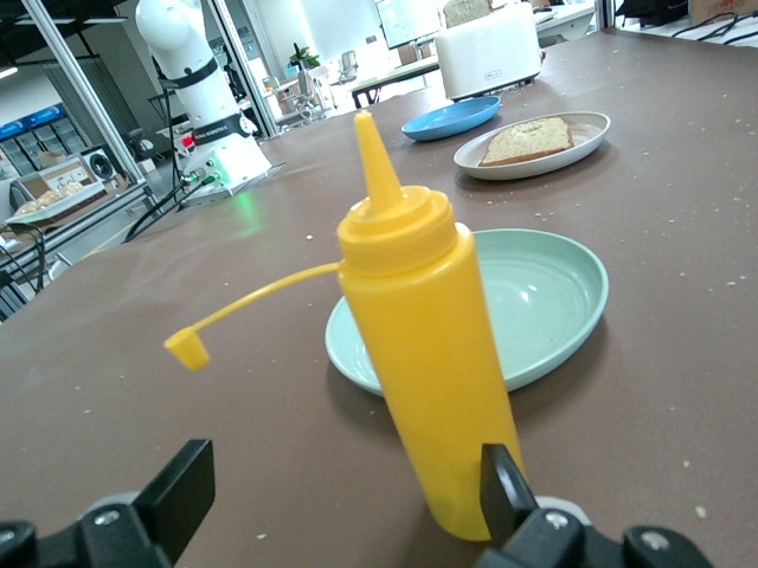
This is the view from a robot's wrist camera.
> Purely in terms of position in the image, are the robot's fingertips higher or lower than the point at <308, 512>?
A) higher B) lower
A
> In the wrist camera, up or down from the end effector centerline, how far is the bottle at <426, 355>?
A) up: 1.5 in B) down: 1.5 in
A
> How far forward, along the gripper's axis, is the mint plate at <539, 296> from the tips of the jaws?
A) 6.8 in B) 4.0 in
A
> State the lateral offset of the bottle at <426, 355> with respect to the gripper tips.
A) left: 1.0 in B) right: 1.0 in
B
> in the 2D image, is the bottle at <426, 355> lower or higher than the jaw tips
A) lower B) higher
B
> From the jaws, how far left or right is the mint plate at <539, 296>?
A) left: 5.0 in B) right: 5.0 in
B
